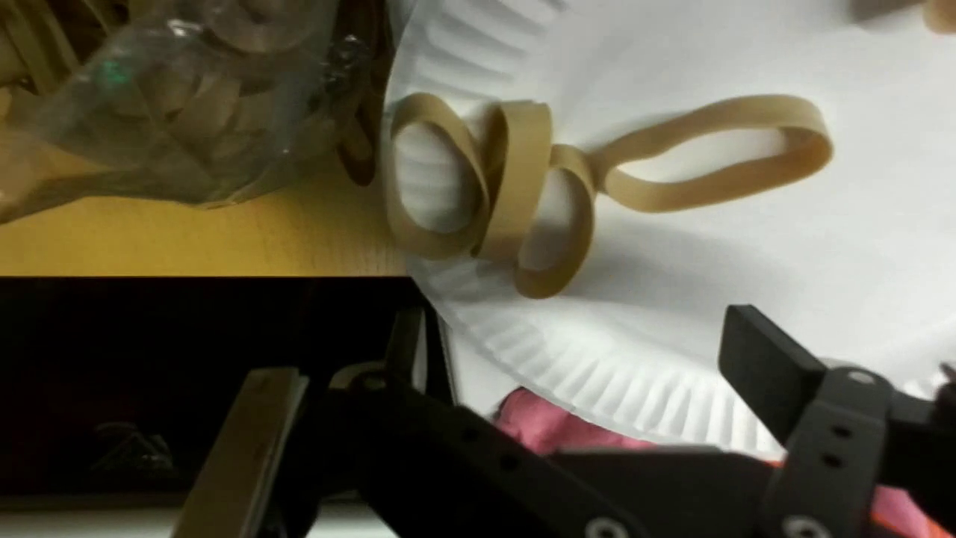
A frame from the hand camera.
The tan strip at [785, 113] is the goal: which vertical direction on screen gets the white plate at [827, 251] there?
up
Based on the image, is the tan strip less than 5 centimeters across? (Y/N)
Y
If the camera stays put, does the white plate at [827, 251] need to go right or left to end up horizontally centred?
left
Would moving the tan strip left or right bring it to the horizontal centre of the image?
left
